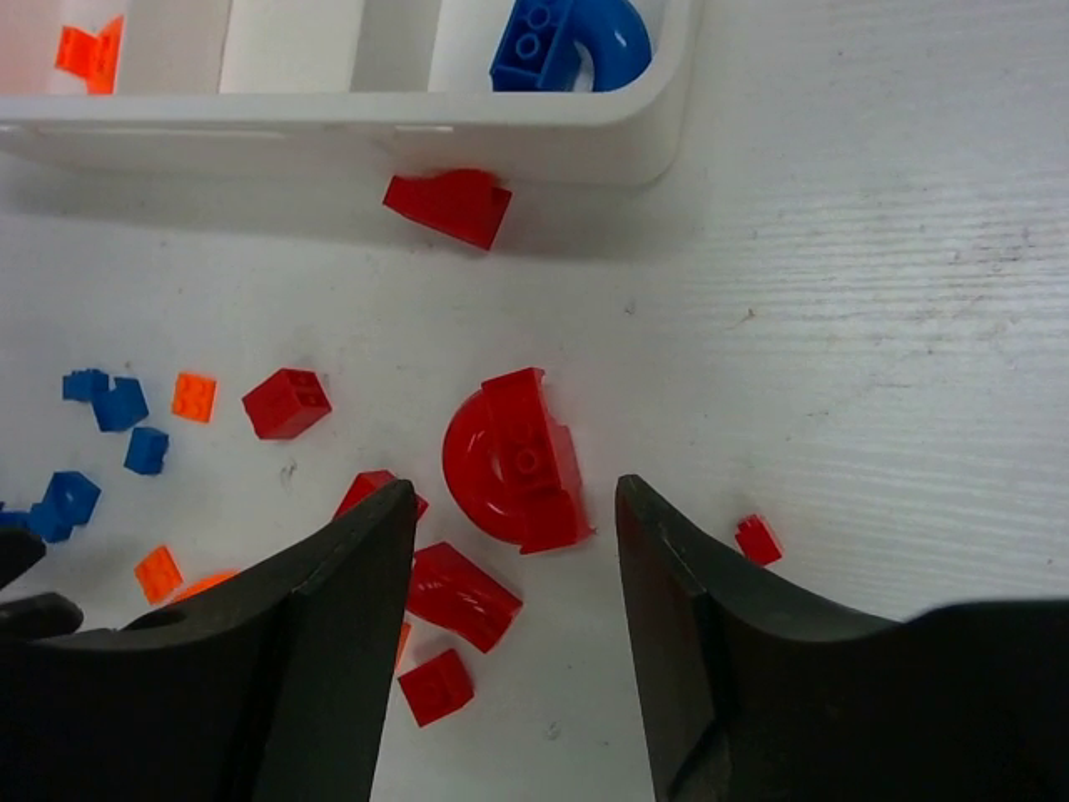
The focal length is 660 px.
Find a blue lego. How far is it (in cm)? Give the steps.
Pixel: (151, 443)
Opposite edges: (141, 473), (152, 427)
Size in the image = √((152 - 141)² + (473 - 427)²) = 47 px
Actual size ≈ 1.7 cm
Distance from the camera = focal length · actual size / size in the image = 660 · 1.7 / 47 = 23.9 cm
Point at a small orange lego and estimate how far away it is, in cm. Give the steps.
Pixel: (194, 391)
Opposite edges: (190, 419), (197, 376)
Size in the image = √((197 - 190)² + (419 - 376)²) = 44 px
Actual size ≈ 1.6 cm
Distance from the camera = focal length · actual size / size in the image = 660 · 1.6 / 44 = 24.0 cm
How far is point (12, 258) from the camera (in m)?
0.28
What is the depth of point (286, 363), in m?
0.23
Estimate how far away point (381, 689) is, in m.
0.11
